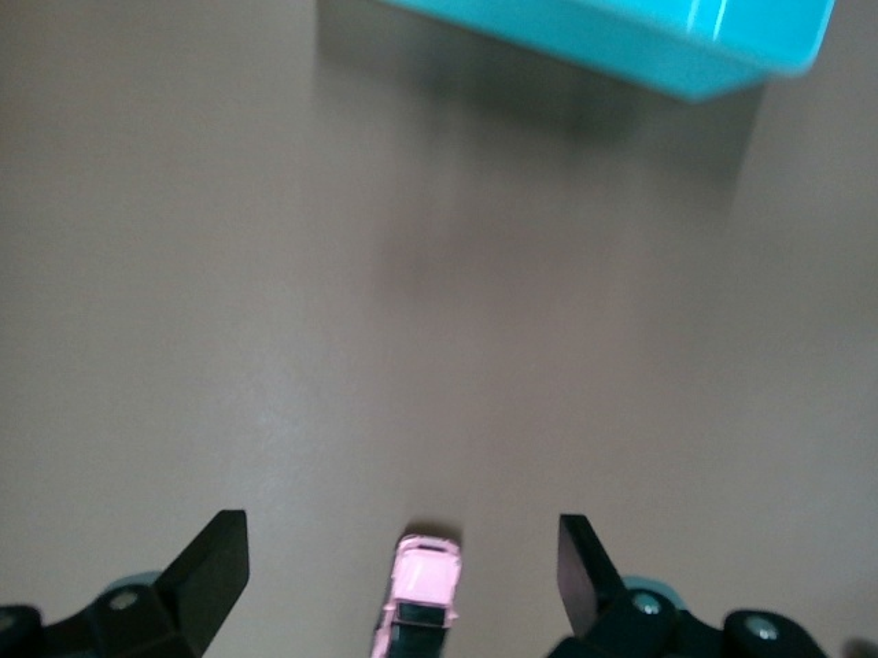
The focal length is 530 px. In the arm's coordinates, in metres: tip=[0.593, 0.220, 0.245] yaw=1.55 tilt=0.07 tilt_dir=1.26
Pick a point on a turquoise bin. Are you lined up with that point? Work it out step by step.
Turquoise bin: at (687, 48)
Spot straight below the gripper: (403, 365)
Offset right in the picture ≈ 0.182 m
Offset up in the picture ≈ 0.209 m
Picture right, in the arm's axes = (cos(yaw), sin(yaw)) = (cos(1.55), sin(1.55)) = (0.021, 1.000)
Picture up, in the arm's axes = (-sin(yaw), cos(yaw)) = (-1.000, 0.021)
Move = offset right × picture right + offset up × picture up = 0.182 × (0.021, 1.000) + 0.209 × (-1.000, 0.021) = (-0.205, 0.186) m
New position = tip + move = (0.593, 0.220) + (-0.205, 0.186) = (0.388, 0.406) m
Length of the move = √((-0.205)² + 0.186²) = 0.277 m
Lined up (within 0.02 m)? 0.277 ≥ 0.02, so no
